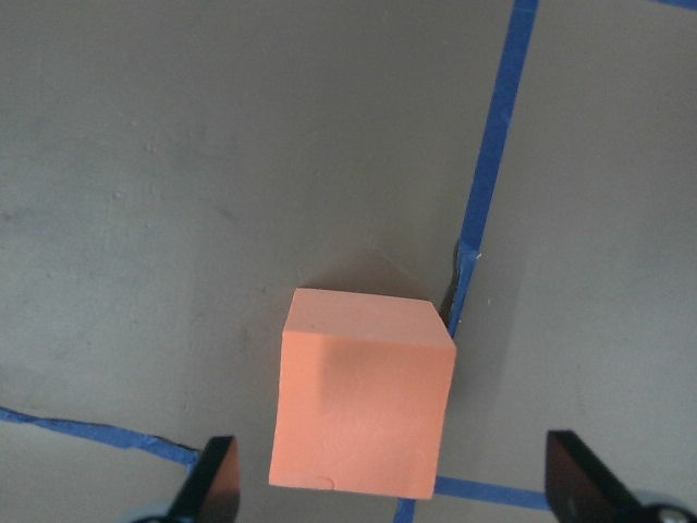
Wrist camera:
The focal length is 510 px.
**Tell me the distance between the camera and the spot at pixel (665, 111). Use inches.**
Approximately 8.3 in

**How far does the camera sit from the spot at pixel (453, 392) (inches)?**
Approximately 9.4 in

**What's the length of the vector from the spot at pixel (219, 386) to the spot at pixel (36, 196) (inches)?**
Approximately 4.6 in

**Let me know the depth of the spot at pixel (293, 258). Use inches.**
Approximately 8.9 in

